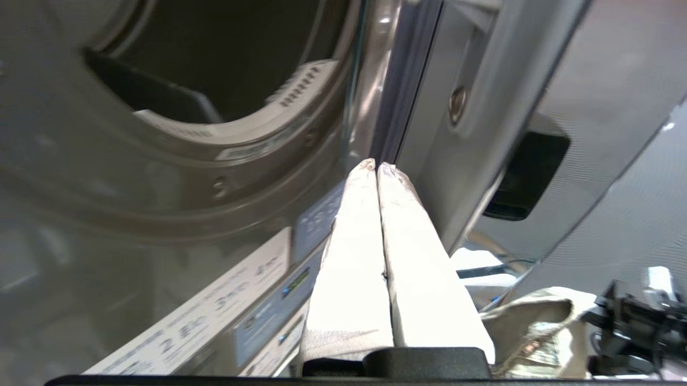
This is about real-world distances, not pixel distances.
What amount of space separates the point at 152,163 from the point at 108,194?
0.044 m

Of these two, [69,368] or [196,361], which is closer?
[69,368]

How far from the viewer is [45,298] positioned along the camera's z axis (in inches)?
9.69

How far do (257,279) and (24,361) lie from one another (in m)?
0.257

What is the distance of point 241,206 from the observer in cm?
42.2

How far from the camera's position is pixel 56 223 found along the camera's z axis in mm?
248

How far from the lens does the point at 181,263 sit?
35.2cm

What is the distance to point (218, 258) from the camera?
398mm

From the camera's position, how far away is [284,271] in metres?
0.544

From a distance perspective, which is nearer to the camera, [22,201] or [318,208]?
[22,201]

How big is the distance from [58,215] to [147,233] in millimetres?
79

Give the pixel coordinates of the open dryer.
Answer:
(214, 80)

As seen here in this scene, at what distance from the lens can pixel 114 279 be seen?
0.949 ft

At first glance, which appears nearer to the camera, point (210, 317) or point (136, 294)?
point (136, 294)

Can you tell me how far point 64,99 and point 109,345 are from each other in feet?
0.677

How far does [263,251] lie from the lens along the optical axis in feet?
1.553

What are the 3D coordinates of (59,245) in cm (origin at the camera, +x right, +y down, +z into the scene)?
(-20.4, 3.5, 24.9)

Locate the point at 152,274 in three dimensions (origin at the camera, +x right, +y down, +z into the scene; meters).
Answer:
(-0.178, 0.071, 0.323)
